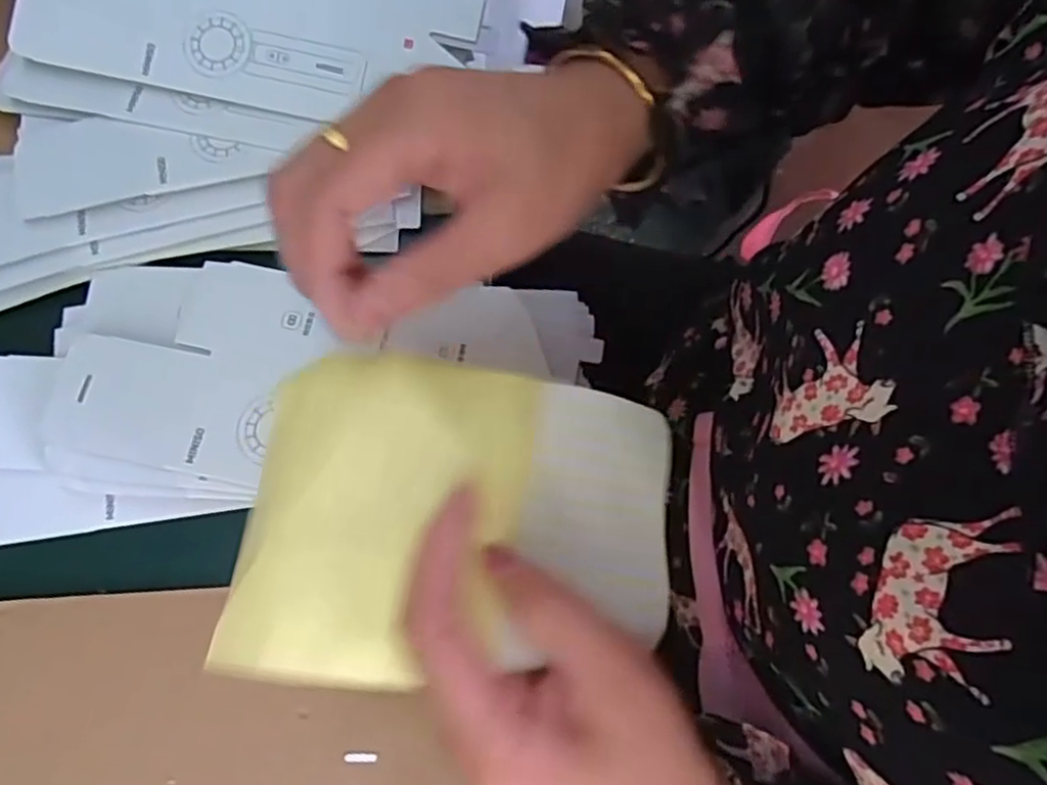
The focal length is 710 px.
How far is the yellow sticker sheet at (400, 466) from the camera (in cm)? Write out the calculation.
Endpoints: (245, 525), (666, 525)
Physical size ~ 15.3 cm
Size in pixels = 666 - 245 = 421 px
Depth = focal length * physical size / size in pixels = 710 * 15.3 / 421 = 25.8 cm
